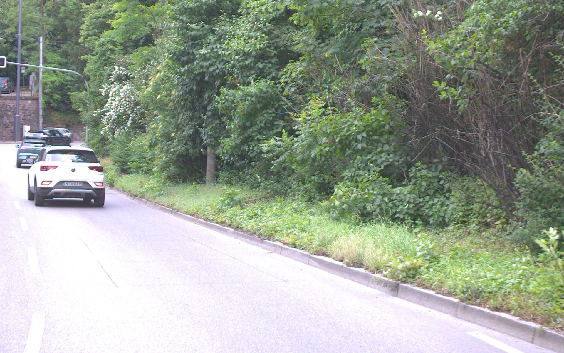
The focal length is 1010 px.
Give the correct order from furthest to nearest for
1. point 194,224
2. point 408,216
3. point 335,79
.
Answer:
point 194,224 → point 335,79 → point 408,216

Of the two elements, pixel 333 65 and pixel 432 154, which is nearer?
pixel 432 154

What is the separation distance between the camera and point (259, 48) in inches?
862

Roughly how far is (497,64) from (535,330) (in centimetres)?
536

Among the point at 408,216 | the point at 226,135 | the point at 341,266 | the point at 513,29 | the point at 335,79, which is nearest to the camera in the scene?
the point at 513,29

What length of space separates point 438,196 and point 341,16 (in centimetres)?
608

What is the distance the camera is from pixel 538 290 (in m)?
9.26

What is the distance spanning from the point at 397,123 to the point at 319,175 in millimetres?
2856

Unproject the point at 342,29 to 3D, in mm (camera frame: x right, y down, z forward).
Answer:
(1292, -2920, 20678)

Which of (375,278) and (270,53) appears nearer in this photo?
(375,278)

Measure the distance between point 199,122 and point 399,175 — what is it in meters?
11.7

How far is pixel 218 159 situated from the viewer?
27.0 metres

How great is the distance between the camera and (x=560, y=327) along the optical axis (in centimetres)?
798

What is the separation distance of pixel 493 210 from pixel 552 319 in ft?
19.7

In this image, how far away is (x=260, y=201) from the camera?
72.7ft

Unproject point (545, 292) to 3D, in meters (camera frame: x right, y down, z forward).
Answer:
(2.31, 1.04, 8.77)

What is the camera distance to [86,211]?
24.1m

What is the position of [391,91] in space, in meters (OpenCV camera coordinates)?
(1.86, -1.36, 16.84)

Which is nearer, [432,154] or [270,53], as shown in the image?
[432,154]

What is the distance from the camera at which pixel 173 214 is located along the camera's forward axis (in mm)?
23802

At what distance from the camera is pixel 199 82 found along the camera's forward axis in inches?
994

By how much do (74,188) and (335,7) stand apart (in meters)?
9.36

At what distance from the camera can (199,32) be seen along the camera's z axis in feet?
79.7
